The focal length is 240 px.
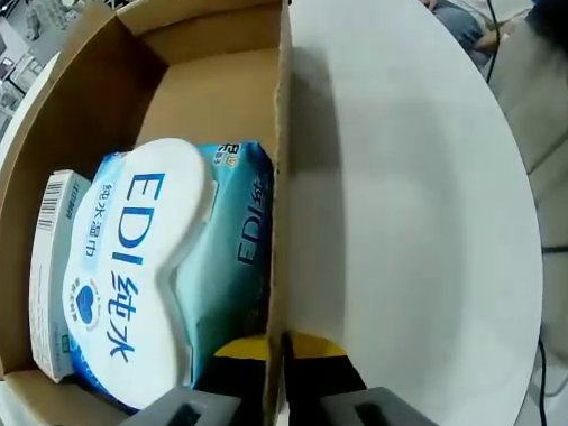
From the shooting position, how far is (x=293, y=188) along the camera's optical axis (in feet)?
0.465

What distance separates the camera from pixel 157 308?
2.58 inches

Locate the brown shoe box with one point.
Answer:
[282,124]

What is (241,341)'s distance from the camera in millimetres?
84

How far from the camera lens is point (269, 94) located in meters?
0.164

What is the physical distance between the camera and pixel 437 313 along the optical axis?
4.40 inches

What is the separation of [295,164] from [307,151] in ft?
0.038

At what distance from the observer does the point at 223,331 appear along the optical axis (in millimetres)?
82

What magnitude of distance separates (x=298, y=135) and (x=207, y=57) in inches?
5.42

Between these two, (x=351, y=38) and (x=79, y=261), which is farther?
(x=351, y=38)

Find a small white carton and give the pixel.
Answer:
(54, 259)

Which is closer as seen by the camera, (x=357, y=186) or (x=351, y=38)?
(x=357, y=186)

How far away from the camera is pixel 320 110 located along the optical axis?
15.8 cm

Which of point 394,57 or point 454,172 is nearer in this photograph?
point 454,172

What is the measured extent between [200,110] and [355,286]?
0.166 m

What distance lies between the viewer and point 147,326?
0.208 ft

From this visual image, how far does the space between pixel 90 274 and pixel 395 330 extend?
156 millimetres

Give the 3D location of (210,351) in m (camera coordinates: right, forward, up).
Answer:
(-0.027, 0.073, -0.051)

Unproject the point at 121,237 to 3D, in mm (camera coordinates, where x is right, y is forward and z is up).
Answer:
(-62, 75, -8)
